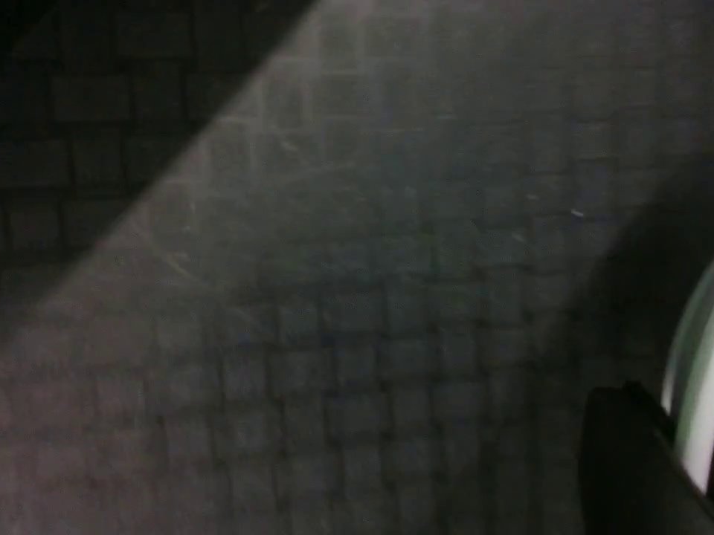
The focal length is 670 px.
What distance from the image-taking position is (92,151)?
4.78 inches

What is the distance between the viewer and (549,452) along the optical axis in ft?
0.475

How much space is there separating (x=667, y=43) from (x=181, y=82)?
0.336ft

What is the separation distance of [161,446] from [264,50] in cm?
7.6

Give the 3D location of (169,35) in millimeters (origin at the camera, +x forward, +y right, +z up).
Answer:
(122, -33, 41)

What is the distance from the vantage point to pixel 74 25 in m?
0.118

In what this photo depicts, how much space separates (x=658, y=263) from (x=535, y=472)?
0.054m

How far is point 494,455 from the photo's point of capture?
0.467ft

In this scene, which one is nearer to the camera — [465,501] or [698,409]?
[698,409]

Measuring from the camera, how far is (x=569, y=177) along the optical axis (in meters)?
0.142

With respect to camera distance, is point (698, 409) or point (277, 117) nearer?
point (698, 409)

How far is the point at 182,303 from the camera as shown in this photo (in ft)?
0.416

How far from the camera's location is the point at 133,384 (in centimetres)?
12.6

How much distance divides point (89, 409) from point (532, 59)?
0.110 m

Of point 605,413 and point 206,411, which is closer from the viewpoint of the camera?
point 605,413

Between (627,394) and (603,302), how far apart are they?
0.126ft

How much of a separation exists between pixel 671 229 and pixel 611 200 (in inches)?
0.64

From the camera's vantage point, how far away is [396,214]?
134mm

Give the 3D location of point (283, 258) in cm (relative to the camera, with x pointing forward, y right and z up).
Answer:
(13.0, -1.4, 0.2)

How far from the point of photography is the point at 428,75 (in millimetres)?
134

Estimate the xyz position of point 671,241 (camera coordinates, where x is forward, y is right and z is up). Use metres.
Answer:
(0.147, 0.071, 0.006)
